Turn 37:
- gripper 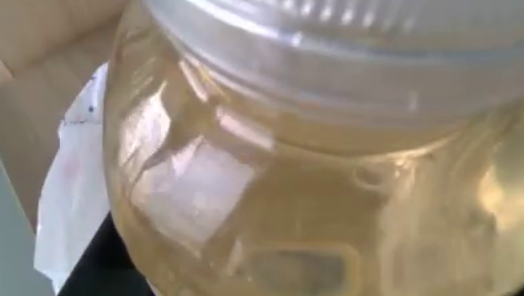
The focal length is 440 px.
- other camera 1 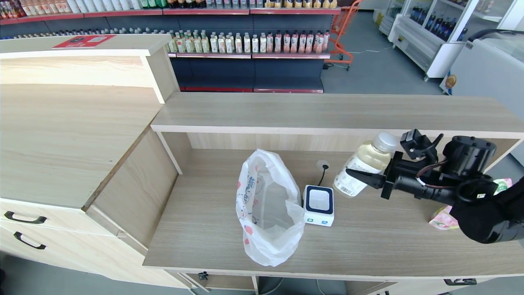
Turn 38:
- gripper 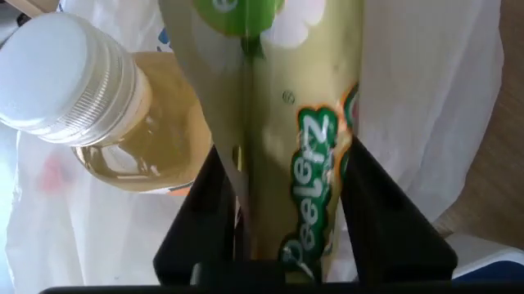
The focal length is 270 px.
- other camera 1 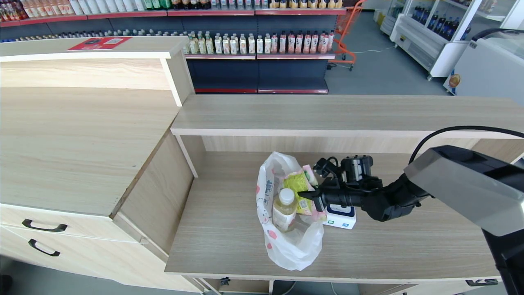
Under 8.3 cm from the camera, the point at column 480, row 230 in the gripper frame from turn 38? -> No.
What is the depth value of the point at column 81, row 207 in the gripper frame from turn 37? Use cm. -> 35.7
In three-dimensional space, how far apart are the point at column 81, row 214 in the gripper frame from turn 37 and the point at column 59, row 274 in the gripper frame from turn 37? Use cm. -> 5.2
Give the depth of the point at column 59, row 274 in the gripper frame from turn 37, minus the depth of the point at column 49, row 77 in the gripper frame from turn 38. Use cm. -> 25.2
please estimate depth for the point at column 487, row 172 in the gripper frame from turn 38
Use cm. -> 18.4
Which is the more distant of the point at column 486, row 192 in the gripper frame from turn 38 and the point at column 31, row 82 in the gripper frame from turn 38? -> point at column 486, row 192 in the gripper frame from turn 38
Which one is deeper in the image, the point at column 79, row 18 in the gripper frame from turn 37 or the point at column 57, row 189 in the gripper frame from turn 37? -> point at column 79, row 18 in the gripper frame from turn 37
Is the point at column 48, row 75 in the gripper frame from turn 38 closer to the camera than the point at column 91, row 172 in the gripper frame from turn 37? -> Yes.
